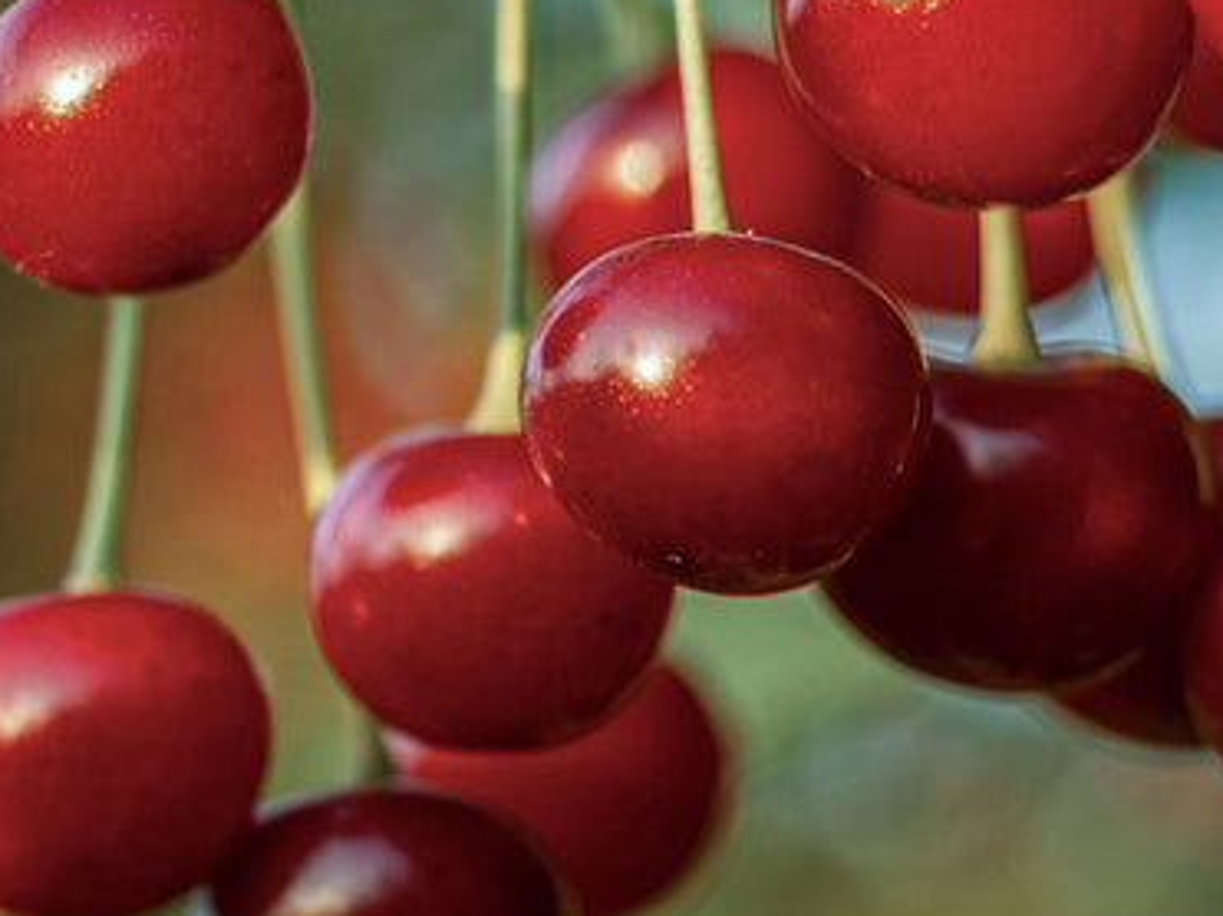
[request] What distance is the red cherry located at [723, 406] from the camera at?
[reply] About 6 in.
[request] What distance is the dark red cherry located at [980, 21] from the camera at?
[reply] About 6 in.
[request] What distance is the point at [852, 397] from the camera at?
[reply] About 6 in.
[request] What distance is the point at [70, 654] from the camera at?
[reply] About 7 in.
